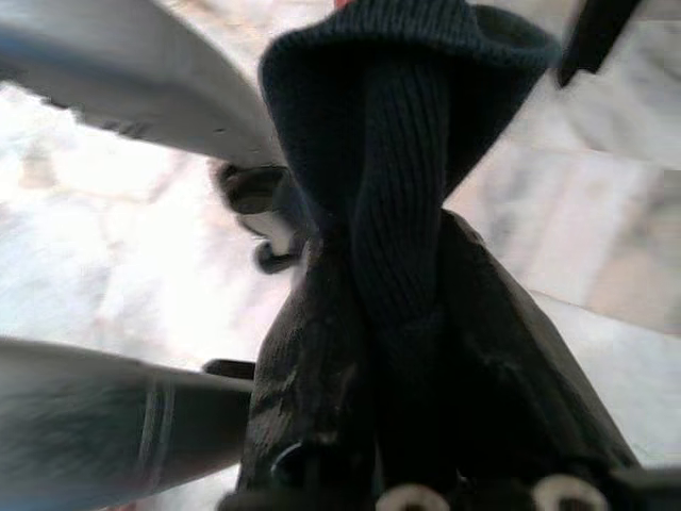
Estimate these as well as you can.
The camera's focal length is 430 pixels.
In terms of distance from the camera, does point column 5, row 38 exceed point column 109, row 284? No
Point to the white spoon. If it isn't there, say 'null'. null
Where in the image do you see the knit cloth, and how far from the camera (in cm)? If it isn't there, say 'null'. column 405, row 214, 6 cm
